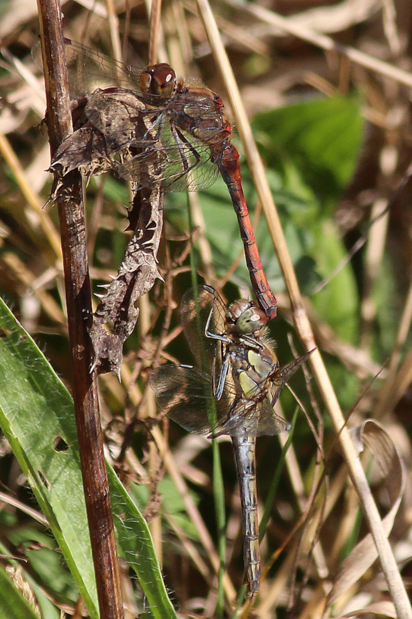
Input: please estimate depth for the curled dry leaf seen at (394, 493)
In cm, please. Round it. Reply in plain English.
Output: In camera coordinates, the curled dry leaf seen at (394, 493) has a depth of 13 cm.
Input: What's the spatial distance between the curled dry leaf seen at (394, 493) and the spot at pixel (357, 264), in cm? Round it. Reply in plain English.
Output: A straight line from the curled dry leaf seen at (394, 493) to the spot at pixel (357, 264) would be 6 cm long.
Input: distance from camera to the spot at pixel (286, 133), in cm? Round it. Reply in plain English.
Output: The distance from the camera to the spot at pixel (286, 133) is 17 cm.
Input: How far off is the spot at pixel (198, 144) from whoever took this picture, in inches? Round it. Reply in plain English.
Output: The spot at pixel (198, 144) has a depth from the camera of 5 in.
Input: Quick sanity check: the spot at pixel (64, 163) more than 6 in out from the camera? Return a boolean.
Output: false
